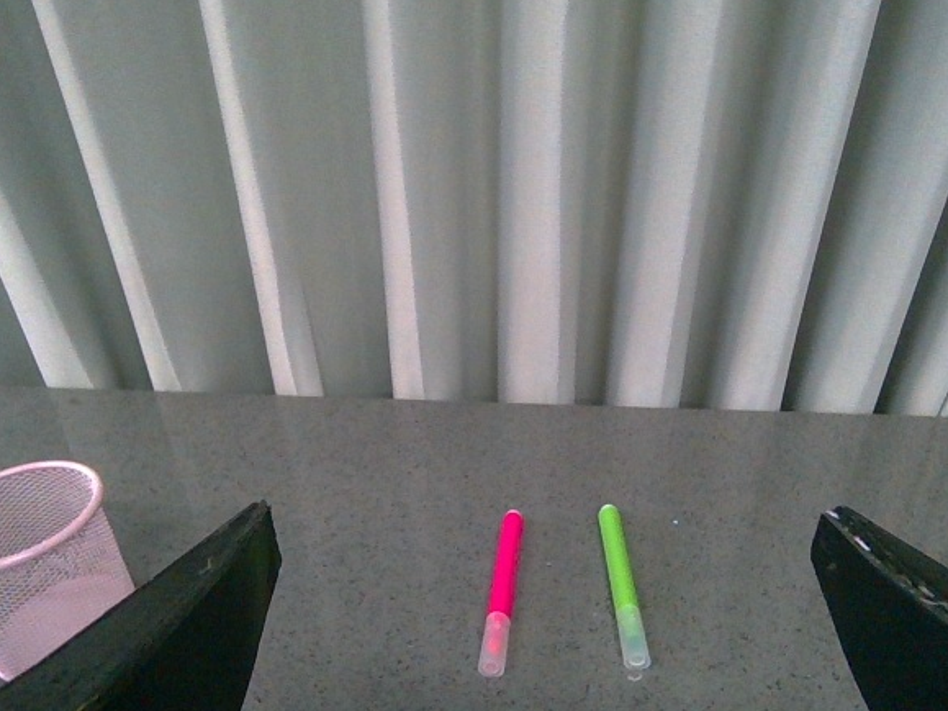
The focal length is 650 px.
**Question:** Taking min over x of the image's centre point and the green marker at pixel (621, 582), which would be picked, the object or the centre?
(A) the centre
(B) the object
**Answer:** (A)

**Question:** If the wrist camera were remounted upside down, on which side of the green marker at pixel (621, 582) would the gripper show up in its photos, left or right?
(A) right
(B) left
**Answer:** (A)

